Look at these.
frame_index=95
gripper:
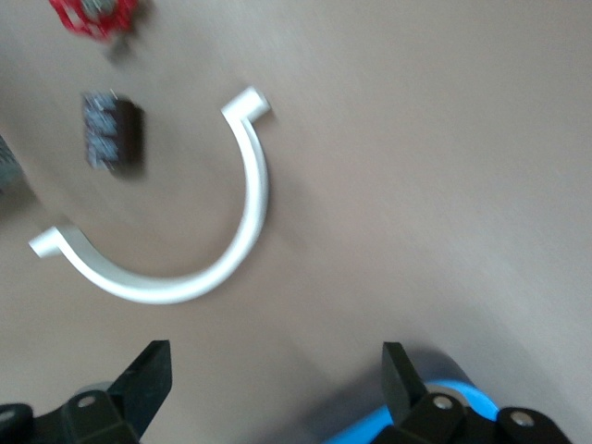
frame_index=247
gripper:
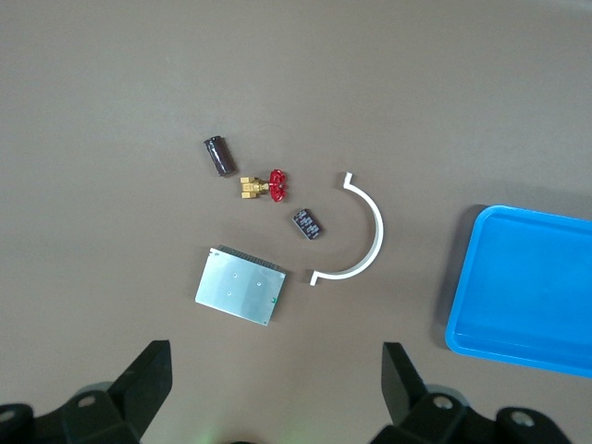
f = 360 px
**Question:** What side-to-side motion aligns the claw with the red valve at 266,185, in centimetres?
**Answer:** Left: 4 centimeters

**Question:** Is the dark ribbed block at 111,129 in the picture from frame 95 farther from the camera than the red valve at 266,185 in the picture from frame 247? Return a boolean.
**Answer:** False

